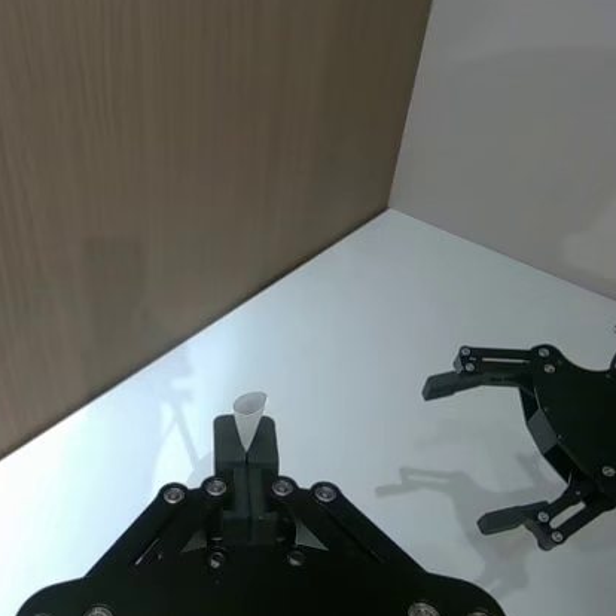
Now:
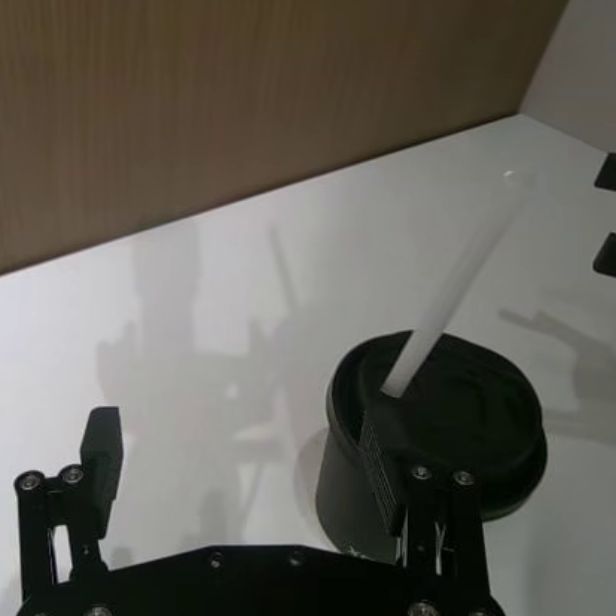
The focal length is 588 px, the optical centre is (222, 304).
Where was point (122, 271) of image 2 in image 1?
[85, 473]
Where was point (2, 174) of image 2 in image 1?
out of view
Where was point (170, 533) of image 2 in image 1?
out of view
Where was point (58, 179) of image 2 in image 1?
[18, 408]
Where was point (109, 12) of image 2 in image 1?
[36, 285]
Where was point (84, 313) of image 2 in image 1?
[57, 525]
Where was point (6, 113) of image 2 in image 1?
out of view
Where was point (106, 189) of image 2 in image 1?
[60, 400]
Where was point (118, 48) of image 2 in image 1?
[48, 304]
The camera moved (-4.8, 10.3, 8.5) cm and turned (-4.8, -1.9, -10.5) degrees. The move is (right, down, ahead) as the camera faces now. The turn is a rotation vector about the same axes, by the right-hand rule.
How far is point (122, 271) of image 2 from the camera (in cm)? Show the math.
Same point in image 1: (85, 473)
Lens distortion: small
Corrected for the turn = (85, 473) rotated by (4.8, 1.9, 10.5) degrees = (84, 395)
Parallax in y = 395 - 271 = 124 px
Pixels from centre = 395 - 304 = 91 px
Depth = (focal length * move down - pixels from centre * move ahead) / parallax = (588 * 10.3 - 91 * 8.5) / 124 = (6056.4 - 773.5) / 124 = 5282.9 / 124 = 42.6 cm
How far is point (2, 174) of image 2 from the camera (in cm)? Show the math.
Same point in image 1: out of view, so can't triangulate
Depth: about 37.9 cm
